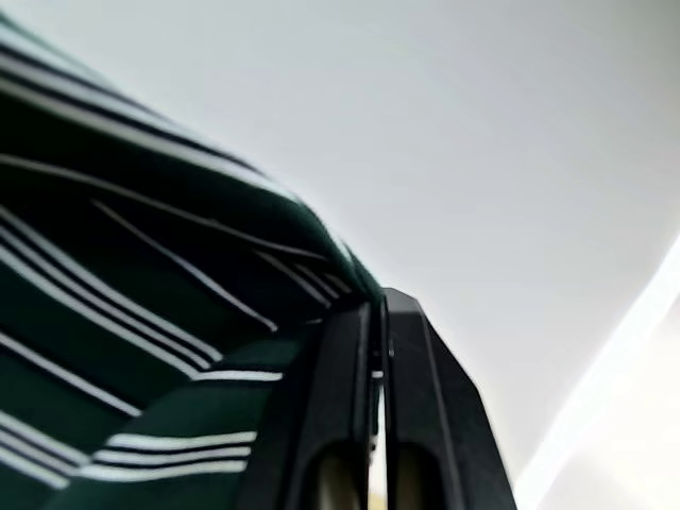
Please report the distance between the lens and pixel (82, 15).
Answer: 17.6 centimetres.
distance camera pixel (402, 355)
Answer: 6.5 centimetres.
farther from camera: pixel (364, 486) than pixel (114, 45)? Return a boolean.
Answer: False
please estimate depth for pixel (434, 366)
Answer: 6.4 centimetres.
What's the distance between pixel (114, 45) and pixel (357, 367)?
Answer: 23.1 centimetres.
